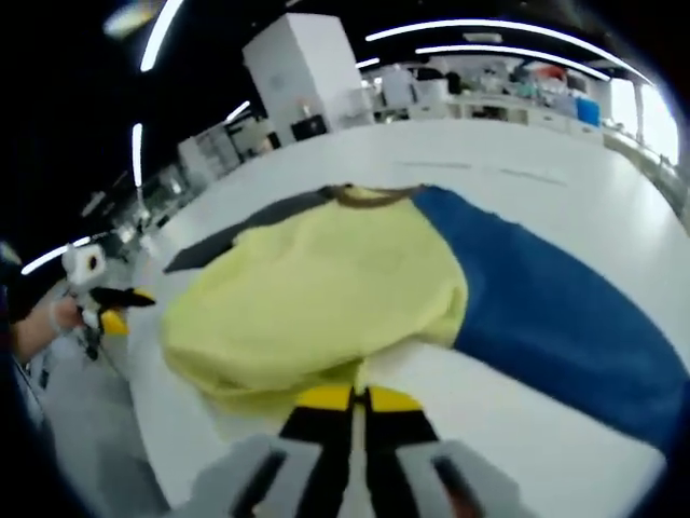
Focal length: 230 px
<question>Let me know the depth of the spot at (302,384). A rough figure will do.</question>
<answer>12 centimetres</answer>
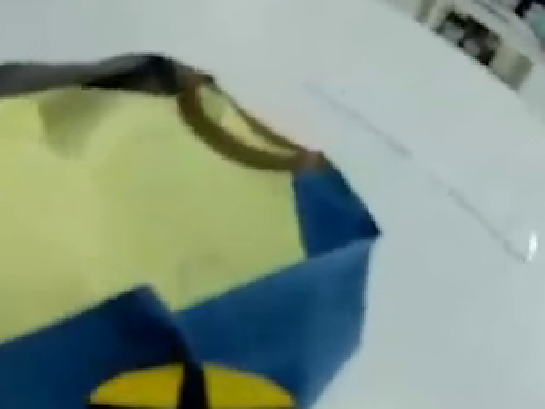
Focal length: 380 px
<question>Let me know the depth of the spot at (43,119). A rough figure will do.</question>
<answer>22 centimetres</answer>
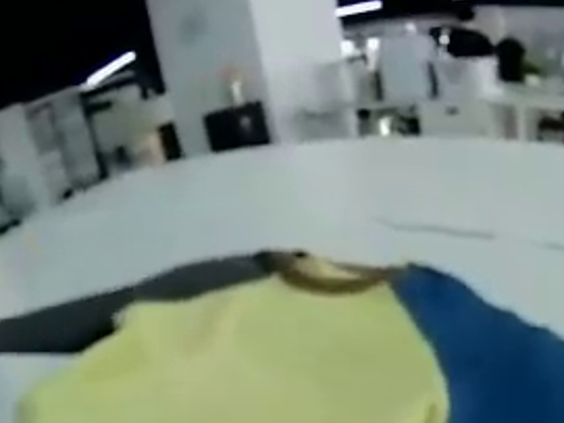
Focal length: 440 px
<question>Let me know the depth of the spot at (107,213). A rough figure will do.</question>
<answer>105 centimetres</answer>
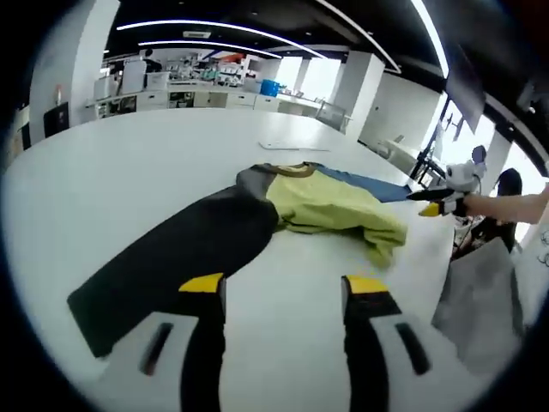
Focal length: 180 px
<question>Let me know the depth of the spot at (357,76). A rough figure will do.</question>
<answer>356 centimetres</answer>
